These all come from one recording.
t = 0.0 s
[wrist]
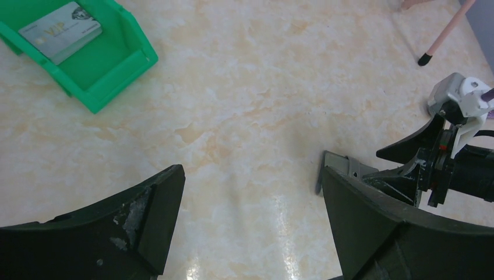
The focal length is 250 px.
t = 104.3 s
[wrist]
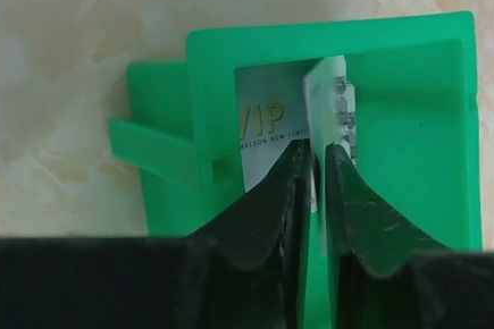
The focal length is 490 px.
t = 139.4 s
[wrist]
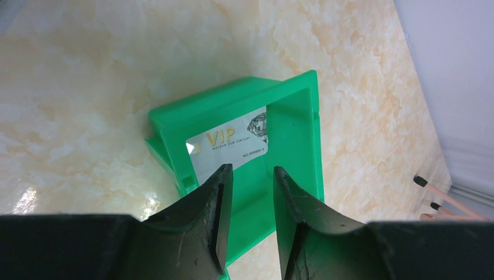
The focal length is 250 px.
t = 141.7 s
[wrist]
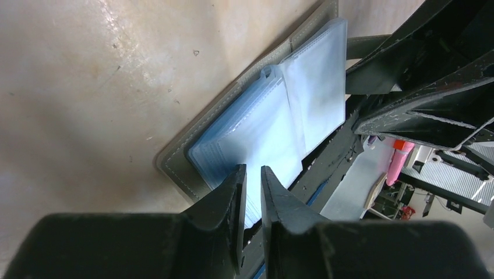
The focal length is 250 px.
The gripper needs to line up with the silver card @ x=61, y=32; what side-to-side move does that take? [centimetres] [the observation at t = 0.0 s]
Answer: 26.4 left
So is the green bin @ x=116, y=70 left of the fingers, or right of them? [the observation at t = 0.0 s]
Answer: left
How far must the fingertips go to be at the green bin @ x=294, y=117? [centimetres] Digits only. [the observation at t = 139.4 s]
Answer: 8.2
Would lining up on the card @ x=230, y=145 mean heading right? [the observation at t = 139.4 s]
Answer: No
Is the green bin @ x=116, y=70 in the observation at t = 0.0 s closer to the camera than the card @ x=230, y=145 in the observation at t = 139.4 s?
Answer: No
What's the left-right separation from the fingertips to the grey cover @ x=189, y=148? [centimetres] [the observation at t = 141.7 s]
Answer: 3.0 left
